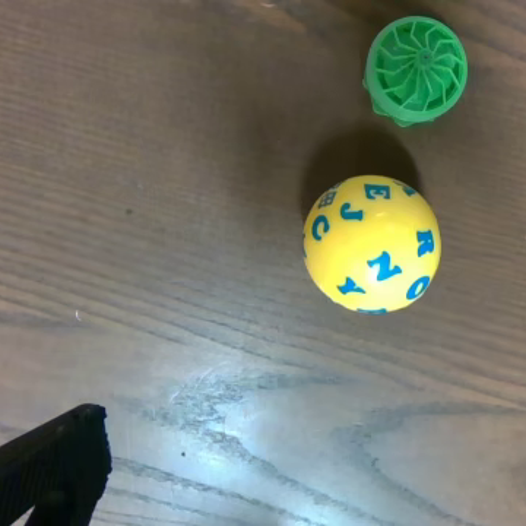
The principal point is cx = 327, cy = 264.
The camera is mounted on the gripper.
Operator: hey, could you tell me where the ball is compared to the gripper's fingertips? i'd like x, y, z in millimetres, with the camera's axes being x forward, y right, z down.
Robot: (105, 19, -50)
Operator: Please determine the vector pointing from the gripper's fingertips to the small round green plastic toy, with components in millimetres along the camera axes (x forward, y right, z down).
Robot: (140, 45, -135)
